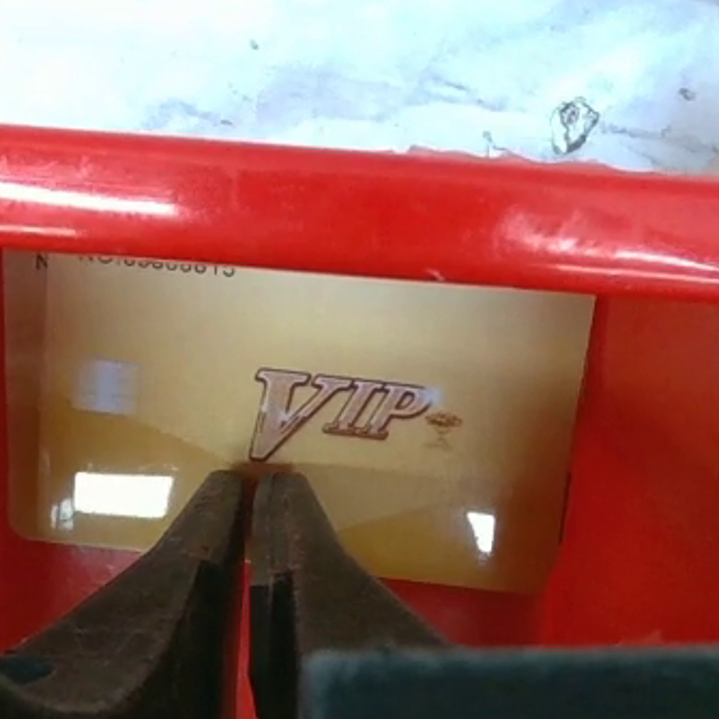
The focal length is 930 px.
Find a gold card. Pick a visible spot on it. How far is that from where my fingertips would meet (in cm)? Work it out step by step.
Where the fingertips would meet: at (254, 490), depth: about 14.9 cm
Gold card: at (393, 385), depth: about 14.6 cm
Forward = object depth - fingertip depth = 14.6 - 14.9 = -0.3 cm
Right of the fingertips: about 2.2 cm
Down from the fingertips: about -1.7 cm
Straight-line distance = sqrt(forward^2 + right^2 + down^2) = sqrt((-0.3)^2 + 2.2^2 + (-1.7)^2) = 2.8 cm
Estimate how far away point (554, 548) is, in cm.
15.1
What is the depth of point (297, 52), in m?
0.15
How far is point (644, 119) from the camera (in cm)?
14.5
